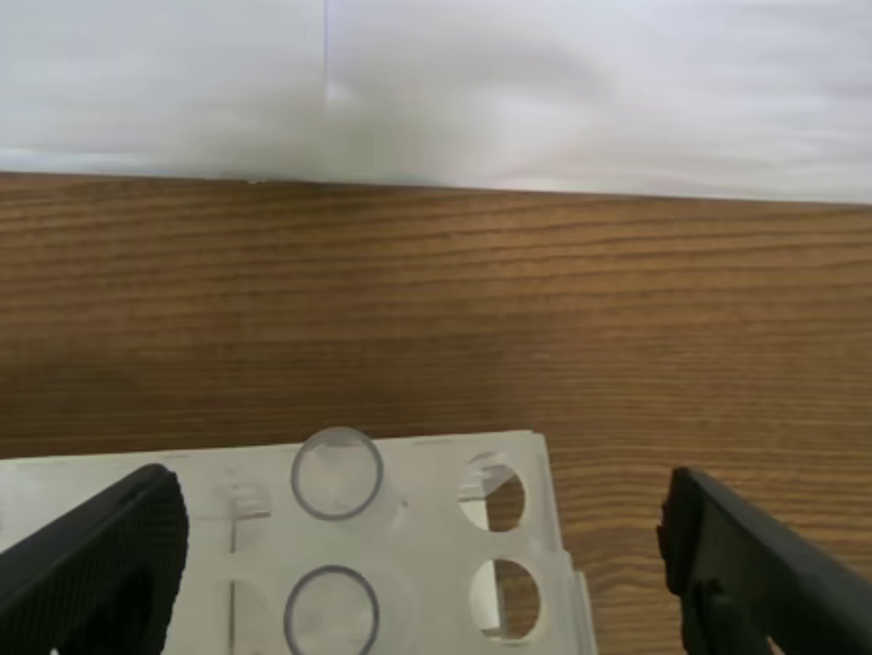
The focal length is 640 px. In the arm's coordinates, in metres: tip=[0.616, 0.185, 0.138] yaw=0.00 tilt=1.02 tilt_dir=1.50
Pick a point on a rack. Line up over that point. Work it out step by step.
Rack: pixel (415, 548)
Spot straight below the gripper: (395, 559)
Offset right in the picture ≈ 0.004 m
Offset up in the picture ≈ 0.002 m
Picture right, in the arm's axes = (cos(yaw), sin(yaw)) = (cos(0.00), sin(0.00)) = (1.000, 0.000)
Picture up, in the arm's axes = (-sin(yaw), cos(yaw)) = (0.000, 1.000)
Move = offset right · picture right + offset up · picture up = 0.004 · (1.000, 0.000) + 0.002 · (0.000, 1.000) = (0.004, 0.002) m
New position = tip + move = (0.616, 0.185) + (0.004, 0.002) = (0.620, 0.187) m
Length of the move = √(0.004² + 0.002²) = 0.004 m
Lined up before moving (within 0.02 m)? 0.004 < 0.02, so yes
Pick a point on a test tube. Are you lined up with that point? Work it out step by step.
Test tube: pixel (335, 476)
Spot straight below the gripper: (395, 559)
Offset right in the picture ≈ -0.015 m
Offset up in the picture ≈ 0.017 m
Picture right, in the arm's axes = (cos(yaw), sin(yaw)) = (cos(0.00), sin(0.00)) = (1.000, 0.000)
Picture up, in the arm's axes = (-sin(yaw), cos(yaw)) = (0.000, 1.000)
Move = offset right · picture right + offset up · picture up = -0.015 · (1.000, 0.000) + 0.017 · (0.000, 1.000) = (-0.015, 0.017) m
New position = tip + move = (0.616, 0.185) + (-0.015, 0.017) = (0.601, 0.202) m
Length of the move = √((-0.015)² + 0.017²) = 0.023 m
Lined up (within 0.02 m)? 0.023 ≥ 0.02, so no
